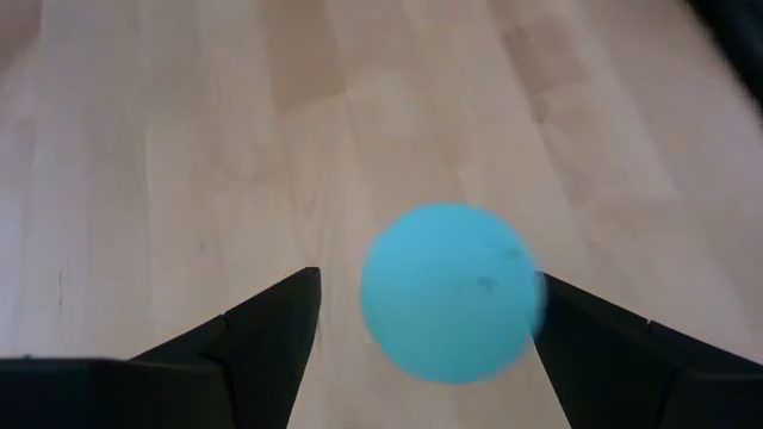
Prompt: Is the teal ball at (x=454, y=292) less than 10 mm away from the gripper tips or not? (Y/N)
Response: N

